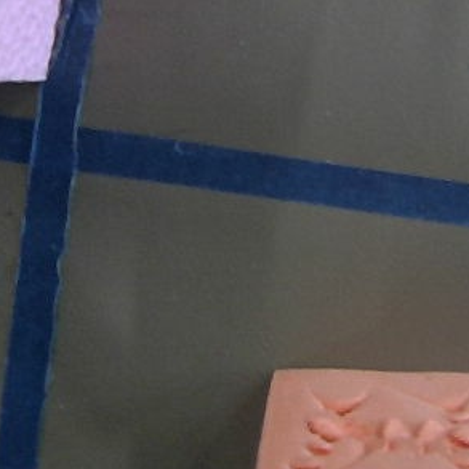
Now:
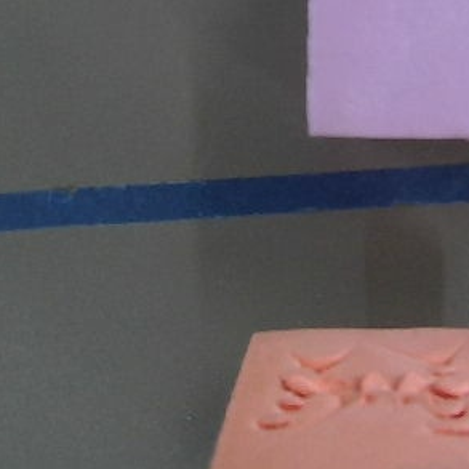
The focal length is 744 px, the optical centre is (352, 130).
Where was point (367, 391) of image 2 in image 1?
moved
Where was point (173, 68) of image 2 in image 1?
out of view
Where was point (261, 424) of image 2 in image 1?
moved
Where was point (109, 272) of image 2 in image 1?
out of view
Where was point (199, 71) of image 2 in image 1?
out of view
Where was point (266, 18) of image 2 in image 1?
out of view
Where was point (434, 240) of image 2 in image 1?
out of view
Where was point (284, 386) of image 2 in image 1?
moved
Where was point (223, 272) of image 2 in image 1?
out of view
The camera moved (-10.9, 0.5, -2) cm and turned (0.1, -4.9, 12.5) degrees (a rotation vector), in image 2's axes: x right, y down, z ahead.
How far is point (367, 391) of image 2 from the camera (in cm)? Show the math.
Same point in image 1: it moved, so can't triangulate
Depth by eye ≈ 12.6 cm
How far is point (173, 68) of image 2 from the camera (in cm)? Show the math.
Same point in image 1: out of view, so can't triangulate
Depth by eye ≈ 18.6 cm
